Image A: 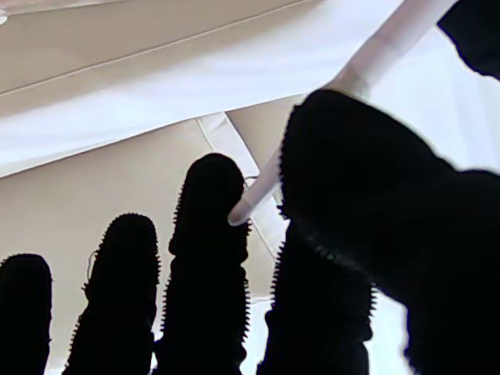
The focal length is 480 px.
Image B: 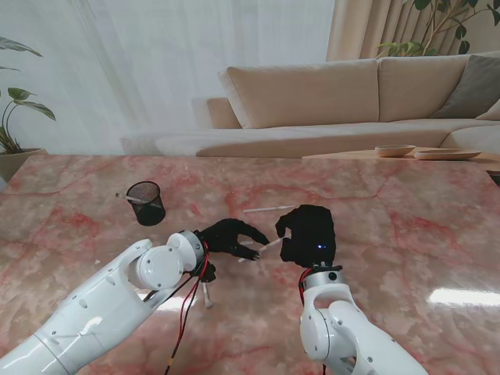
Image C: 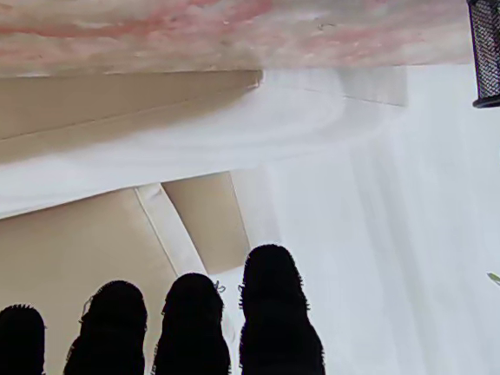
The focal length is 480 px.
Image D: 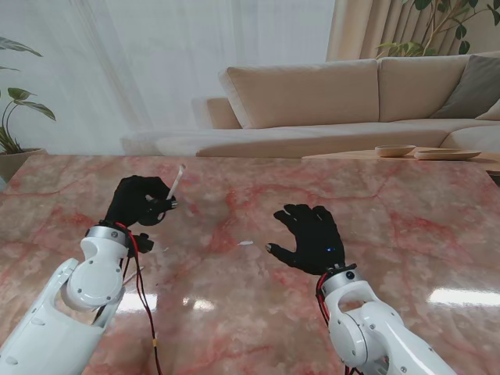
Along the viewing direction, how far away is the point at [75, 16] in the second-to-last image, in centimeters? 35.1 cm.
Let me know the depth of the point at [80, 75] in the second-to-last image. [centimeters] 52.0 cm.
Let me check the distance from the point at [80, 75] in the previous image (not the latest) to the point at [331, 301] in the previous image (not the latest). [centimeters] 42.9 cm.
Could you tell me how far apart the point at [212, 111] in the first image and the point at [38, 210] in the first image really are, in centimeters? 21.0 cm.
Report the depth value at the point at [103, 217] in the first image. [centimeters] 47.8 cm.
